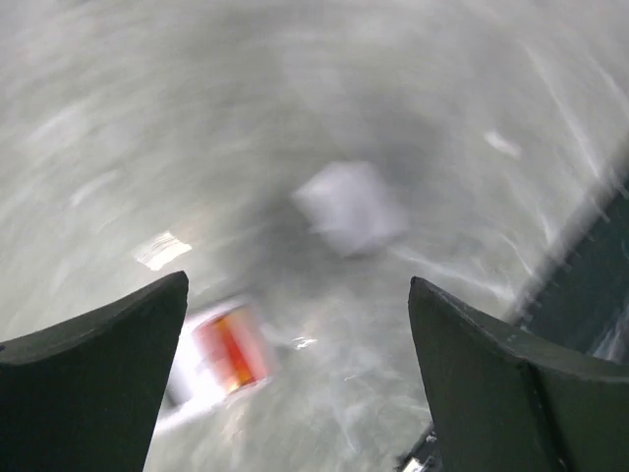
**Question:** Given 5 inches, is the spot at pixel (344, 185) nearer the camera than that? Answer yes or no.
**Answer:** no

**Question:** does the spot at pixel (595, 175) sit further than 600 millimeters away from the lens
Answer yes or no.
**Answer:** no

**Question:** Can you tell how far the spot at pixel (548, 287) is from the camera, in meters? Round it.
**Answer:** Maybe 0.24 meters.

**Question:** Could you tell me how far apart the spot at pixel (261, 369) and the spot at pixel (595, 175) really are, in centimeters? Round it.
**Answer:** I'd say 24 centimeters.

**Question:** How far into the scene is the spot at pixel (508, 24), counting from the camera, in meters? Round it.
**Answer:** The spot at pixel (508, 24) sits about 0.22 meters away.

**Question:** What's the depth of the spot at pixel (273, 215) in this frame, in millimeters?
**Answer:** Its depth is about 225 millimeters.

